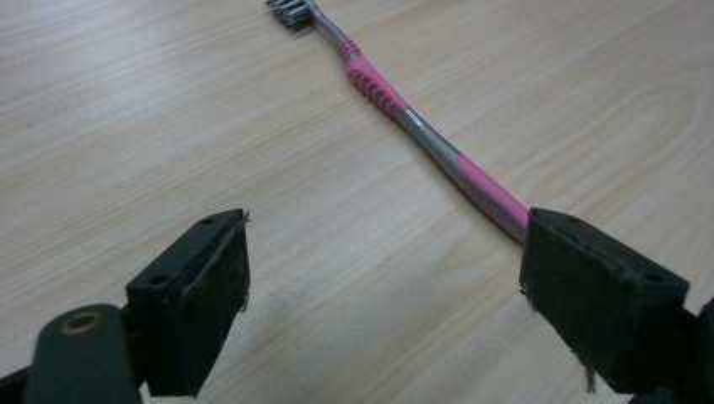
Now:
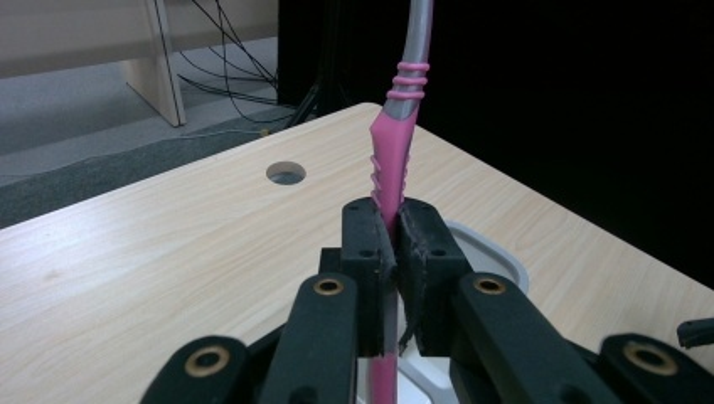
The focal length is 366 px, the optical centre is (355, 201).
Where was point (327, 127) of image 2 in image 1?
out of view
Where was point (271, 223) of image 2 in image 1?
out of view
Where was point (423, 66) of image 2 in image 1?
moved
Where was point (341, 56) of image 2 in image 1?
out of view
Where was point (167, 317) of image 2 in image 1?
out of view
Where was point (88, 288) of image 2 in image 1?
out of view
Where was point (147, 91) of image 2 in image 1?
out of view
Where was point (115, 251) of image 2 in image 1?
out of view
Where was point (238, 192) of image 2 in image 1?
out of view
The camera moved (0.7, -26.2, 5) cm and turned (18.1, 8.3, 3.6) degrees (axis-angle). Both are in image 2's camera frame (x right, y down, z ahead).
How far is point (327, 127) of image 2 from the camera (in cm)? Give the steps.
Same point in image 1: out of view, so can't triangulate
Depth by eye ~ 56.2 cm
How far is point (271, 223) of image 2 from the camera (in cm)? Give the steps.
Same point in image 1: out of view, so can't triangulate
Depth by eye ~ 39.4 cm
